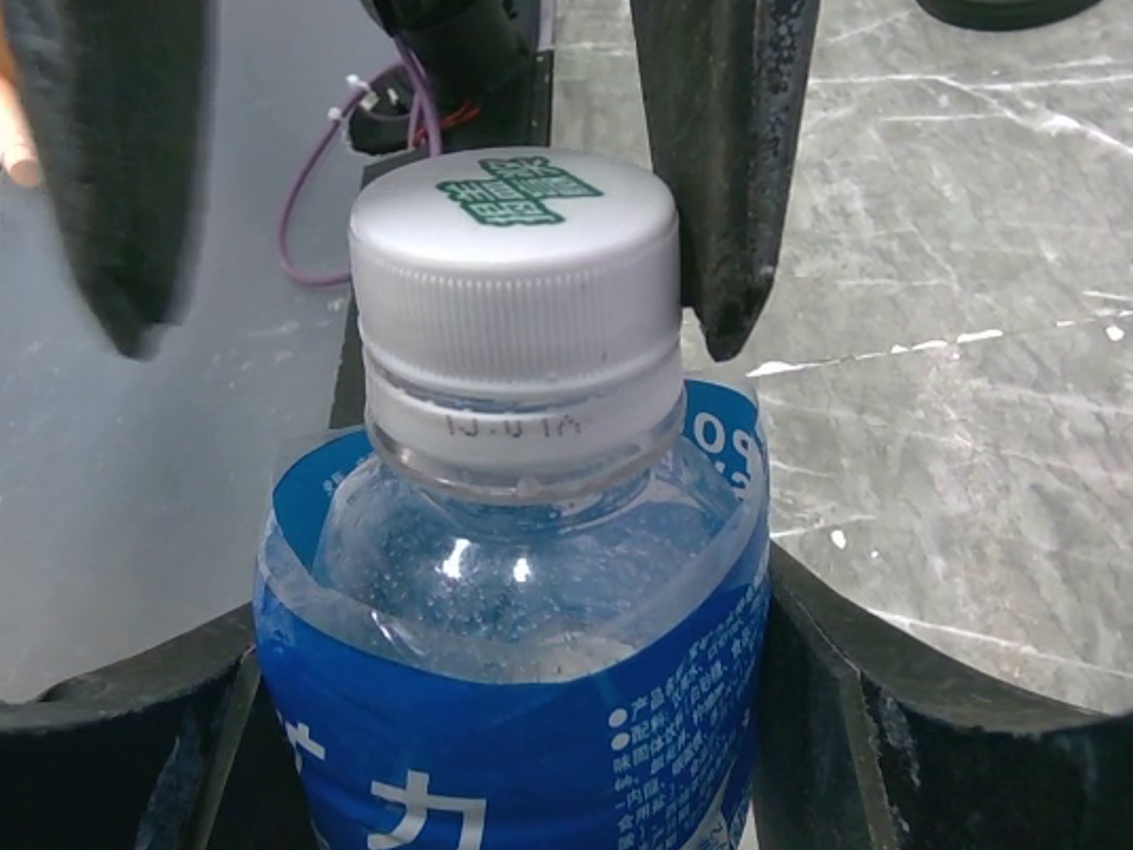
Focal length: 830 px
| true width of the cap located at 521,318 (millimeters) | 27 |
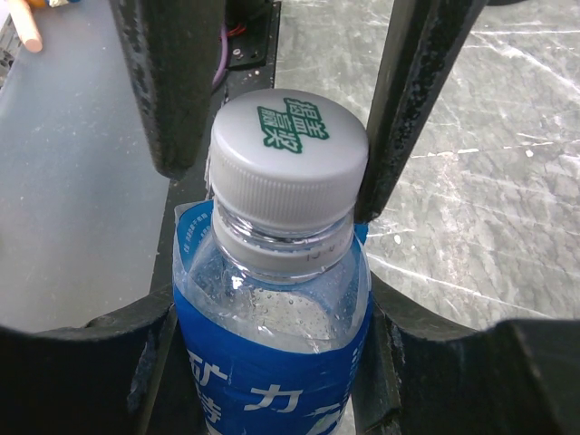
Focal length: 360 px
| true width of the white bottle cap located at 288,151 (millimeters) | 27 |
